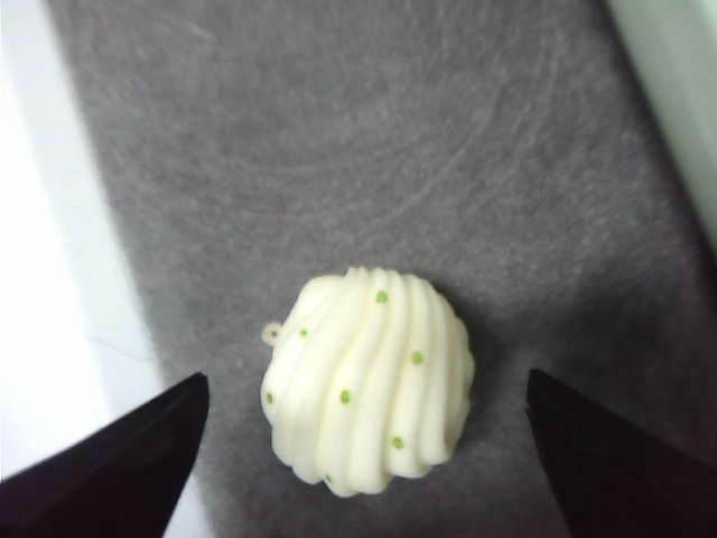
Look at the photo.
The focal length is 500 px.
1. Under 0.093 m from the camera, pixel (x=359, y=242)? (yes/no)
No.
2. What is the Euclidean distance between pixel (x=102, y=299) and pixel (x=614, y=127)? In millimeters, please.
157 mm.
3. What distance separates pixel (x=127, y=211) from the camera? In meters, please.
0.149 m.
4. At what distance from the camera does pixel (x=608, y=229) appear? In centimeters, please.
14.6 cm.
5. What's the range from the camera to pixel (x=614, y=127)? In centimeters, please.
14.7 cm.
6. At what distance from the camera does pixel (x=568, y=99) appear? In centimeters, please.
14.9 cm.
